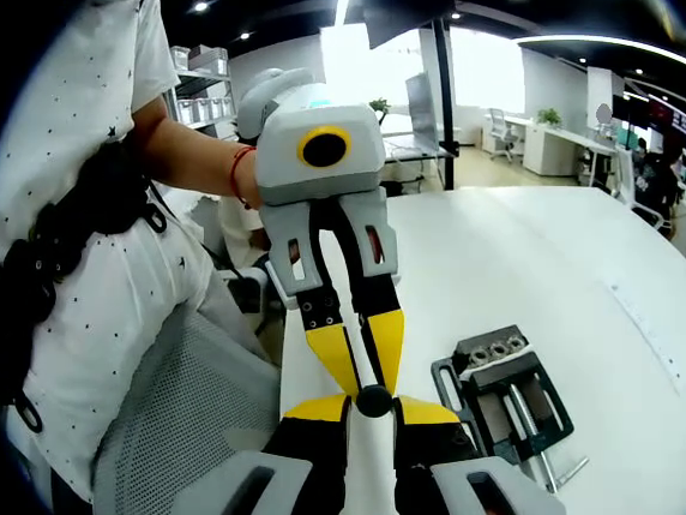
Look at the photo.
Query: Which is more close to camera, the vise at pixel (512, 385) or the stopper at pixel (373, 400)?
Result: the stopper
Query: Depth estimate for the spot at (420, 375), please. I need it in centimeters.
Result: approximately 26.2 centimeters
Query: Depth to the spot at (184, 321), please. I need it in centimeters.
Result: approximately 22.9 centimeters
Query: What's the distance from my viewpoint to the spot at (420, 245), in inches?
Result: approximately 18.7 inches
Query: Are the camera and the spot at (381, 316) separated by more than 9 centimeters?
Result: yes
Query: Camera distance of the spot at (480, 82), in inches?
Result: approximately 121.3 inches
